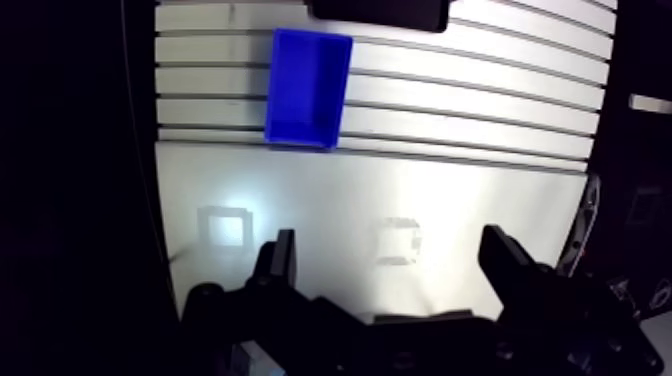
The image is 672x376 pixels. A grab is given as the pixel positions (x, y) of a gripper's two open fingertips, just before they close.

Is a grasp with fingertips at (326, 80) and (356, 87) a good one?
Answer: Yes

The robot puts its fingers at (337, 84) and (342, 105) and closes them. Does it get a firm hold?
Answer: No

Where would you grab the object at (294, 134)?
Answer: [[329, 91], [350, 94]]

